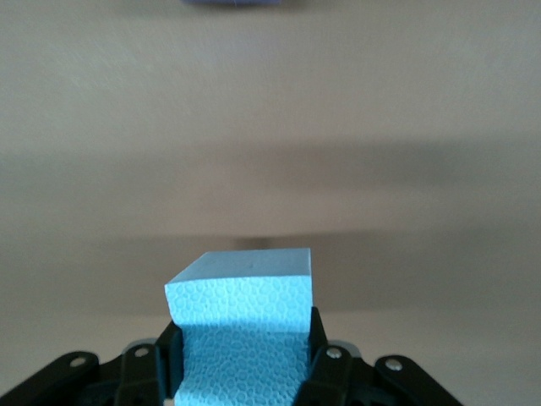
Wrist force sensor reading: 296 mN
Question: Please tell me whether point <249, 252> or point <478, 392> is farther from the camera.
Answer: point <478, 392>

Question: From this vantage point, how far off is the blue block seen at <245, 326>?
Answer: 12.1 cm

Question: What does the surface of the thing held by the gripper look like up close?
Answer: It has a bumpy, pebbled texture like foam.

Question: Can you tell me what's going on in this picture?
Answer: A black gripper is holding a light blue block in front of a plain, pale surface with soft shadows, and a sliver of a bluish object shows at the top edge.

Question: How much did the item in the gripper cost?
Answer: I can't tell its price from a photo.

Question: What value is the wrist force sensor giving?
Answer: 296 mN

